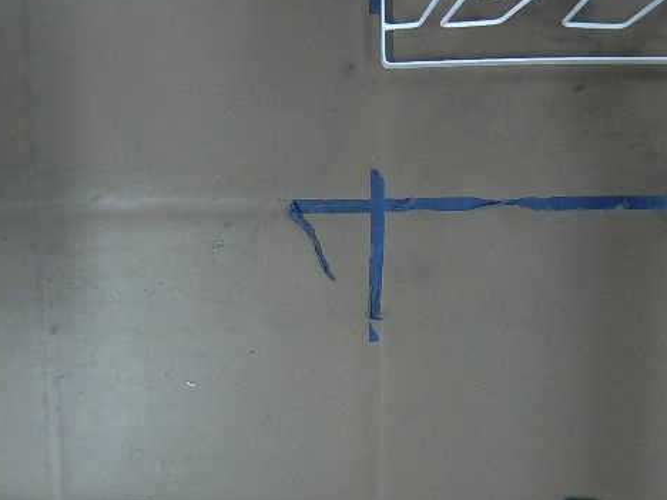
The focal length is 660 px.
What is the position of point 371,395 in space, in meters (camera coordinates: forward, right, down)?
(0.499, 0.029, 0.110)

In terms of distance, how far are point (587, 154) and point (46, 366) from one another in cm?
43.1

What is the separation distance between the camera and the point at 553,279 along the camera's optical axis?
0.494 meters

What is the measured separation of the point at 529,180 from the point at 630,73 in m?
0.102

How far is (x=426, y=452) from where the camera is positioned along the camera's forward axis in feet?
1.649

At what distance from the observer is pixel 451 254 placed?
19.35 inches

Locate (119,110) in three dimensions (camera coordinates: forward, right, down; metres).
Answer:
(0.480, -0.156, -0.101)

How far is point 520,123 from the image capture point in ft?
1.592

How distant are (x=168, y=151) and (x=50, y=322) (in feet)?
0.517

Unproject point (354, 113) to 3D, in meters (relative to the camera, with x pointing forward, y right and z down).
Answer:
(0.483, 0.015, -0.098)

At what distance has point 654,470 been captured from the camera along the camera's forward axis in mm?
506

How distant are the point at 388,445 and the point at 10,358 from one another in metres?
0.295

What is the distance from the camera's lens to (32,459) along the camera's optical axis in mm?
499

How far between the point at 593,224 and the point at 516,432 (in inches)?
6.49

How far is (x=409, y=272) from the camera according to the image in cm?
49.2

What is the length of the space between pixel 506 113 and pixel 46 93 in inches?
13.09

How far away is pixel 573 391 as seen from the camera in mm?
501

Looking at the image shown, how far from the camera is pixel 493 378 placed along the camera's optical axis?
1.638 feet
